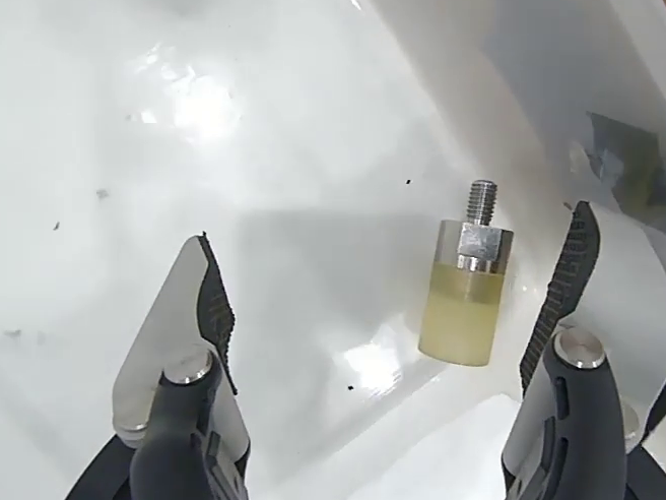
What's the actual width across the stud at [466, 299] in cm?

2.3 centimetres

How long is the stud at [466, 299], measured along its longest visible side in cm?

6.1 centimetres end to end.

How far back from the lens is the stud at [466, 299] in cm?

That's 15.7 centimetres.

